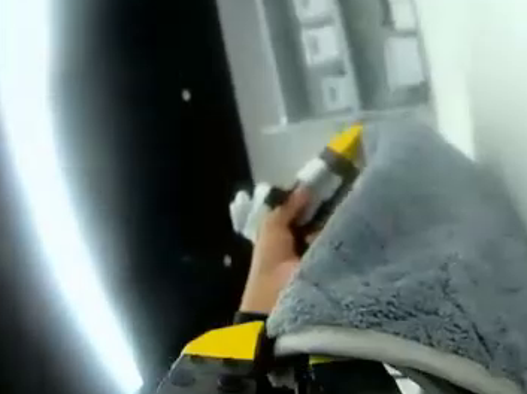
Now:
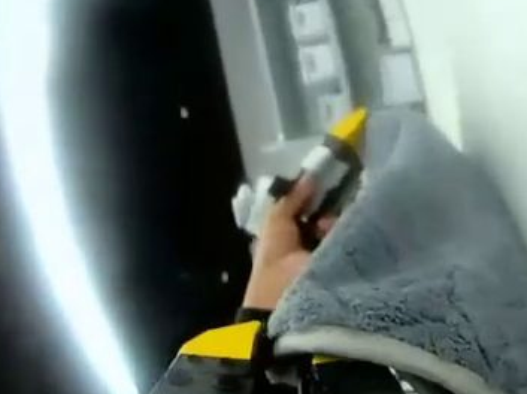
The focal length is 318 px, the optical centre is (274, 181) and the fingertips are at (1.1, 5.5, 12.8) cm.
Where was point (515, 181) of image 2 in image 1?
[519, 164]
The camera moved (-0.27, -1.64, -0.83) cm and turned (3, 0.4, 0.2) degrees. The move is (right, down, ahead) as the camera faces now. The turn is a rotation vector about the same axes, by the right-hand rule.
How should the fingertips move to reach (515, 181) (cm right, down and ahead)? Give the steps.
In image 1: (519, 164)
Lens distortion: too large to triangulate
Depth by eye ~ 15.0 cm
Right of the camera ~ 14.4 cm
Down from the camera ~ 0.0 cm
From the fingertips = (right, down, depth) - fingertips = (14.4, 0.0, 15.0) - (1.1, 5.5, 12.8) = (13.3, -5.5, 2.2) cm
Is that point where the fingertips would close? no
